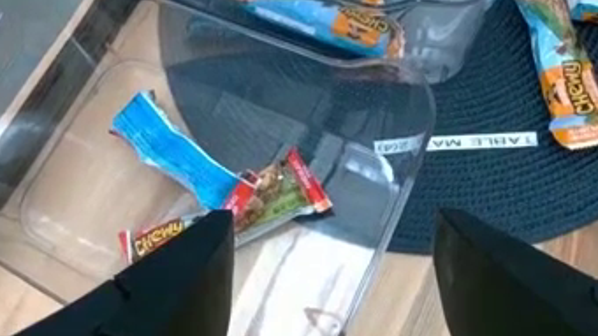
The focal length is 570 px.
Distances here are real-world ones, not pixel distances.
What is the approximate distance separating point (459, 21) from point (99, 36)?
9.95 inches

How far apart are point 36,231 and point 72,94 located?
0.099 meters

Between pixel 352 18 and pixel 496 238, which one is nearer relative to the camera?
pixel 496 238

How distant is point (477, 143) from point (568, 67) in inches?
2.72

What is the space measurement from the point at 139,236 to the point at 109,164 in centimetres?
6.7

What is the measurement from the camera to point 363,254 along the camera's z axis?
339mm

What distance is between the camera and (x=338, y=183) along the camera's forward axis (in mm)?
354

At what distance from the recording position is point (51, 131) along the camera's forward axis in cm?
39.3

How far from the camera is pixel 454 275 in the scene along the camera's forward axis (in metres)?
0.096

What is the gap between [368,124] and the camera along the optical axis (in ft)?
1.196

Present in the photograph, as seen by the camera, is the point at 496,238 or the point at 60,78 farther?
the point at 60,78

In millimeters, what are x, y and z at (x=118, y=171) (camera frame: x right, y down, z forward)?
(-120, 2, 378)

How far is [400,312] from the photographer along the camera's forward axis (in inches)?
12.85

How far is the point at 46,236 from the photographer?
368 mm

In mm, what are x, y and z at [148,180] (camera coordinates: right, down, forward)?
(-99, 8, 373)

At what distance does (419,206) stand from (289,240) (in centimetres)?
8.0

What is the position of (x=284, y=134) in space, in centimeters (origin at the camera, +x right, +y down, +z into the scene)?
(-1.0, -2.2, 36.9)

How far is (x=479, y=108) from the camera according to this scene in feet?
1.181

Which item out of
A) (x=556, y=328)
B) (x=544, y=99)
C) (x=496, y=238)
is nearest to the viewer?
(x=556, y=328)

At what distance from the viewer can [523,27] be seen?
375 millimetres

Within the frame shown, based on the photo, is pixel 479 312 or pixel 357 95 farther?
pixel 357 95

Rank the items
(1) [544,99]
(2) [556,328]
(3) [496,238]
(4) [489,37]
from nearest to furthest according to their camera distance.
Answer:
1. (2) [556,328]
2. (3) [496,238]
3. (1) [544,99]
4. (4) [489,37]

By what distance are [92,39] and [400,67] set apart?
222 mm
